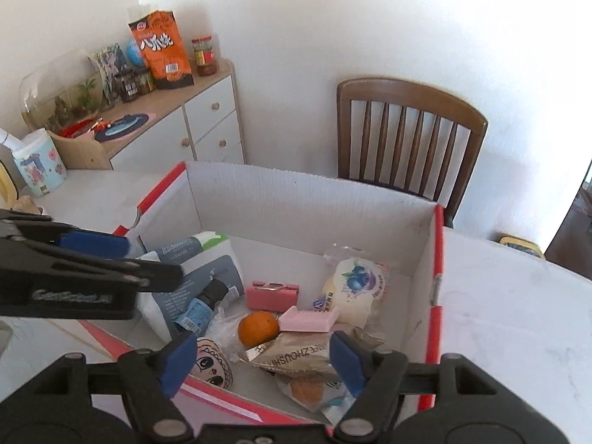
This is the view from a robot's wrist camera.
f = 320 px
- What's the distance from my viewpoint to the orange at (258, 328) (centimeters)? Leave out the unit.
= 26.6
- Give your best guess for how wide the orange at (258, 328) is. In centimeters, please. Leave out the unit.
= 3.9
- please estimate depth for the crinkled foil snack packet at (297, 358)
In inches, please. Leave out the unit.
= 9.1
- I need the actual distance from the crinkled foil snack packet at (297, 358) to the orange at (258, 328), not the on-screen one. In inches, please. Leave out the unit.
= 1.9
